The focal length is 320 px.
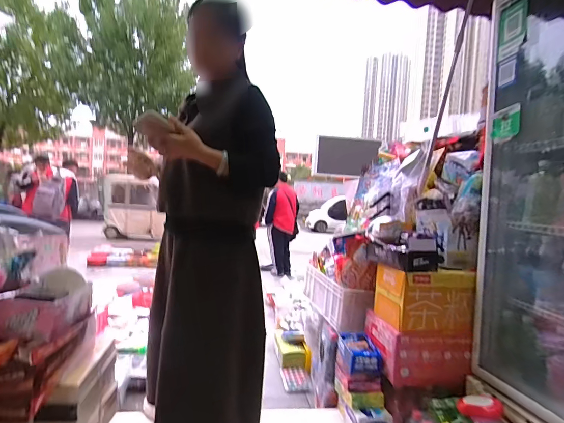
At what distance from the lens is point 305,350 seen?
1.830 m

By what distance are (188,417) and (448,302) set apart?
93.8cm

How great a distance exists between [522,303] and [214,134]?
3.631ft

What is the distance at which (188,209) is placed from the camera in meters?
0.866

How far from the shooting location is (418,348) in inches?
46.27

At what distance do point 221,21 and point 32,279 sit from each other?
82.7cm

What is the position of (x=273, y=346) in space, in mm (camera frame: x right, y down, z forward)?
(-59, 841, 2010)

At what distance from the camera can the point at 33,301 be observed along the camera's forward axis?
61.8 cm

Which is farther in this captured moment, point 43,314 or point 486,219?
point 486,219

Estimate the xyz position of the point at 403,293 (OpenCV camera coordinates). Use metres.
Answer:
(0.416, 0.286, 1.153)

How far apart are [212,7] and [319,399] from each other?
1531 mm

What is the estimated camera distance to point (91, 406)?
2.411 feet

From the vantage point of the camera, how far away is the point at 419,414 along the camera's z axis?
1.112m

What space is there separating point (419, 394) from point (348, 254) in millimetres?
563

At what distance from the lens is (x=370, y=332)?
1316 millimetres

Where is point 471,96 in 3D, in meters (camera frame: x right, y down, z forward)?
(0.812, -0.497, 1.465)

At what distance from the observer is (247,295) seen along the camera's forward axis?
2.934ft

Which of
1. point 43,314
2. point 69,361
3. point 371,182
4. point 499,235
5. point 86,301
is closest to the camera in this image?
point 43,314

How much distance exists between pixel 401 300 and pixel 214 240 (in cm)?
70.3

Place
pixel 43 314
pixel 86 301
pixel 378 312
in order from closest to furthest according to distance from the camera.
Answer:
pixel 43 314 < pixel 86 301 < pixel 378 312

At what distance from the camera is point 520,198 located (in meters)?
1.061

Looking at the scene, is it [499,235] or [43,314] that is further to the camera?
[499,235]

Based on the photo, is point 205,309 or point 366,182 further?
point 366,182
